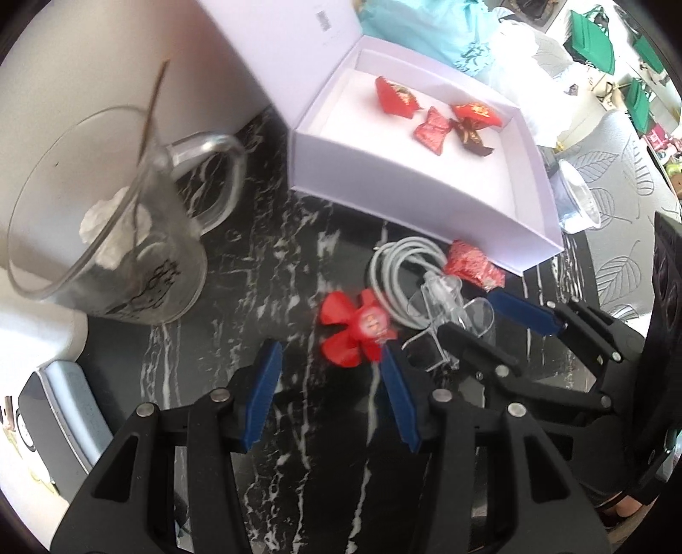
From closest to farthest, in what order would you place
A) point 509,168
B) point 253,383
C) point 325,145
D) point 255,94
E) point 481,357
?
1. point 253,383
2. point 481,357
3. point 325,145
4. point 255,94
5. point 509,168

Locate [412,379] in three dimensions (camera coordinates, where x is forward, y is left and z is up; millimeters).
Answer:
(85, -26, -36)

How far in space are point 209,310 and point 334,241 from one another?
0.320 ft

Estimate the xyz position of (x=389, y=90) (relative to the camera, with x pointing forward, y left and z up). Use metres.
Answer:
(0.203, -0.050, 0.183)

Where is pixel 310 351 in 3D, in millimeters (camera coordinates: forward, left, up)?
(156, 17, -46)

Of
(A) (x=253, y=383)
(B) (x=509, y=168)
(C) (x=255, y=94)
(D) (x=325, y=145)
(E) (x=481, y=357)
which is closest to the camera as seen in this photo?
(A) (x=253, y=383)

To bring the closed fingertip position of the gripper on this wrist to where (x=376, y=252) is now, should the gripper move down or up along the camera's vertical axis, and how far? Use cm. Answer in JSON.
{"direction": "up", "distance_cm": 5.2}

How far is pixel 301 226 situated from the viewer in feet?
0.595

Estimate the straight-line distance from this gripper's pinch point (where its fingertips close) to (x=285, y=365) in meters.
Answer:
0.042

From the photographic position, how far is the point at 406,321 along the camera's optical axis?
170mm

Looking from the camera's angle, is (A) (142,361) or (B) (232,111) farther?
(B) (232,111)

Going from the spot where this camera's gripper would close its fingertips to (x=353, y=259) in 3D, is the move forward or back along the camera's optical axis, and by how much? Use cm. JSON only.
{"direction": "forward", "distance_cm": 5.1}

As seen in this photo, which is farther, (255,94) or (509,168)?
(509,168)

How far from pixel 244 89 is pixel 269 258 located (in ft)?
0.508

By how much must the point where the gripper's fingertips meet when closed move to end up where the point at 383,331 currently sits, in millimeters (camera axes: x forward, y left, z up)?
(21, -27, 2)

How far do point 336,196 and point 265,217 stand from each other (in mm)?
55

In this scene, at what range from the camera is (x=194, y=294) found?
5.71 inches

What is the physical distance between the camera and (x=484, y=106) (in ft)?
0.724

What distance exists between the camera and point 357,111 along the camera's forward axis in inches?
8.89

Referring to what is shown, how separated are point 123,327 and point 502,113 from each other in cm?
45.5

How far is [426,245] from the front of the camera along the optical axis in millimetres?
186

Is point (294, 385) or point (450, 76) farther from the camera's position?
point (450, 76)

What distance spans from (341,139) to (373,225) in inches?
3.52

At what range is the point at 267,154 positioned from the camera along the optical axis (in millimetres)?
197

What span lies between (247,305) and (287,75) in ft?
0.481

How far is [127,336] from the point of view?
0.129 m

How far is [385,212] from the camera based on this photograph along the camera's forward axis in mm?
192
